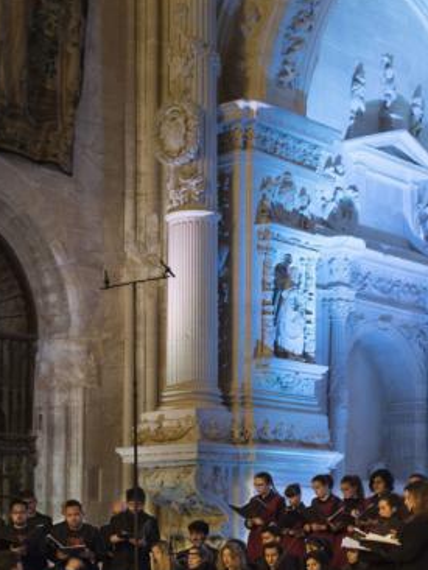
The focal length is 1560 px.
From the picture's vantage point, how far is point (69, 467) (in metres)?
17.1

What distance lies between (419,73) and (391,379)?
4.27 meters

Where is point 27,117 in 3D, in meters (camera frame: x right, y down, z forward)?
(-2.04, -1.83, 17.00)

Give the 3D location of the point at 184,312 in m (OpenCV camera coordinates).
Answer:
(-0.32, 0.30, 16.89)

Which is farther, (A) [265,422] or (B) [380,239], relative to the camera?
(B) [380,239]

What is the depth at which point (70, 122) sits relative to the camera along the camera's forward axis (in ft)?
56.9

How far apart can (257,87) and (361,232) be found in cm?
348

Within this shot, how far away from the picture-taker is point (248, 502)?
53.7 ft

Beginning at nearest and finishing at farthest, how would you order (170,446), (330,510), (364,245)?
1. (330,510)
2. (170,446)
3. (364,245)

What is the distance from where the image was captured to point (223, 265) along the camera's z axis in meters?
17.5

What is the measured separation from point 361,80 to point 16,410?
6660 millimetres

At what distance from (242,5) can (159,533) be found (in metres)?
6.15

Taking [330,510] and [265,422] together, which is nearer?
[330,510]

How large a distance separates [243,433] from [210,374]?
0.73 meters

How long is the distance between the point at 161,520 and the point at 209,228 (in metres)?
3.23

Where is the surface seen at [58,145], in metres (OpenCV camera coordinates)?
(-1.73, -1.55, 17.24)

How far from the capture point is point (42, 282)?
1748cm

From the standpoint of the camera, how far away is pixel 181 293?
16919mm

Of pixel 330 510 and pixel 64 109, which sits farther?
pixel 64 109

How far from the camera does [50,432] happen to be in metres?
17.2

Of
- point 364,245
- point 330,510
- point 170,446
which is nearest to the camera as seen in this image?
point 330,510

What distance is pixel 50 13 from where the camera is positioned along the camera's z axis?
685 inches

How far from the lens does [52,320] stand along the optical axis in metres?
17.5
